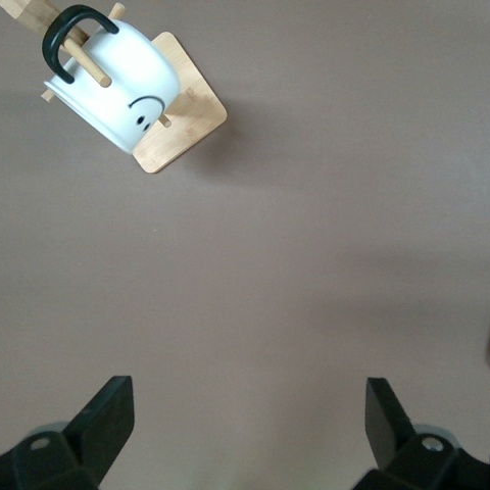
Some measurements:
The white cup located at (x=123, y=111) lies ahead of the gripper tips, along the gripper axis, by 0.187 m.
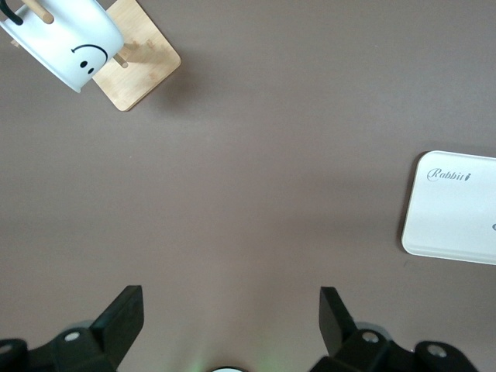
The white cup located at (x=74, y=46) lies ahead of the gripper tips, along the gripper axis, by 0.162 m.
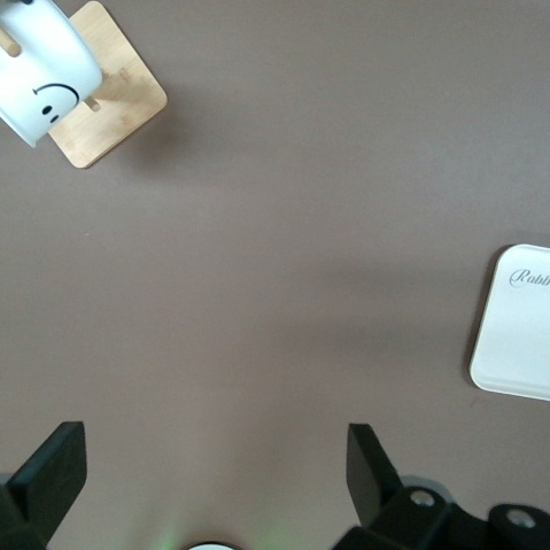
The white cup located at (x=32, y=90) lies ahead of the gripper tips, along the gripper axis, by 0.177 m.
